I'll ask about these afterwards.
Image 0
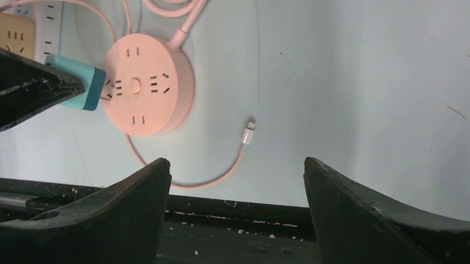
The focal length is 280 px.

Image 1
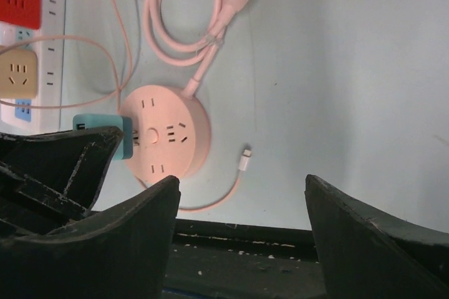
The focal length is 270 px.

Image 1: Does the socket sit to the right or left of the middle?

left

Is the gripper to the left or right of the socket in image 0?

right

